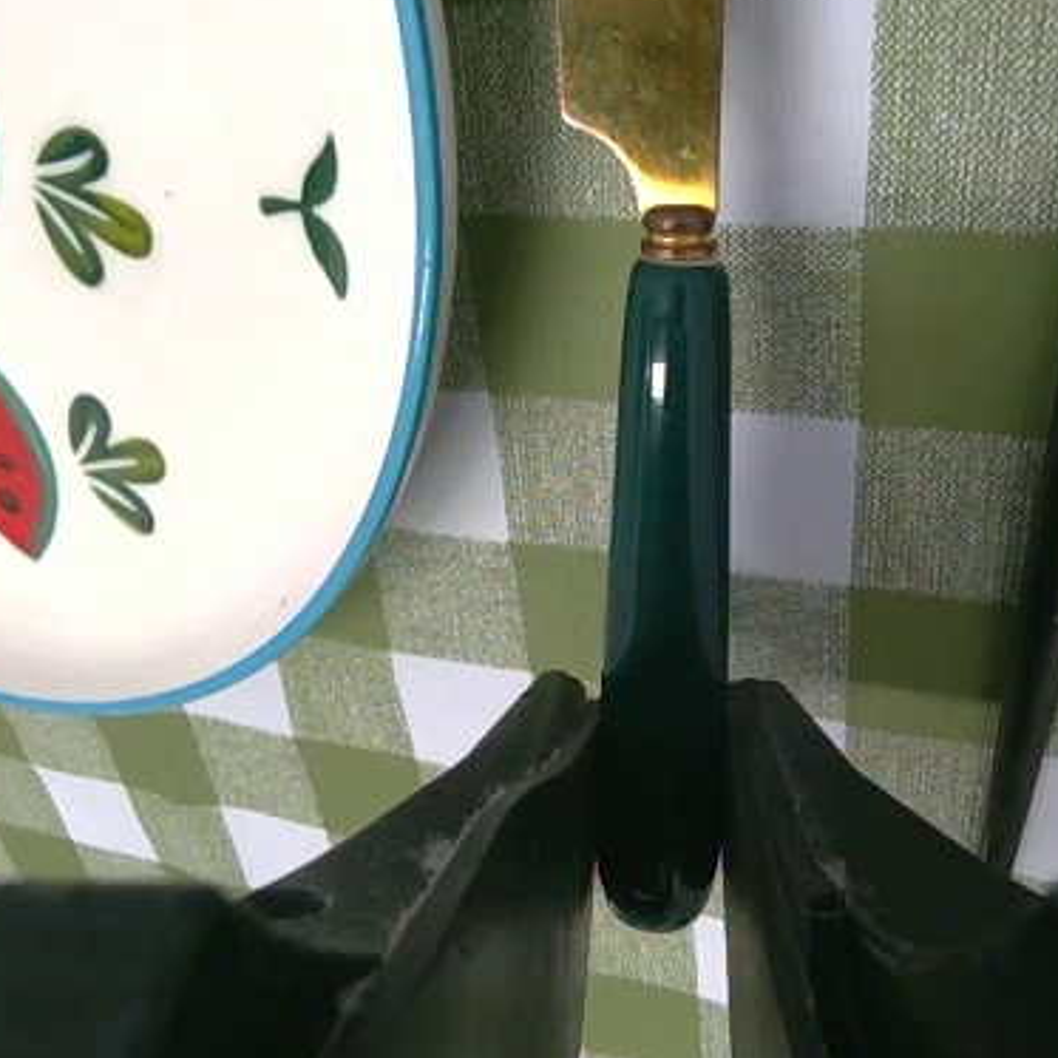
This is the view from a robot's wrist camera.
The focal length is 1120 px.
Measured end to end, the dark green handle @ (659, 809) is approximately 2.8 inches.
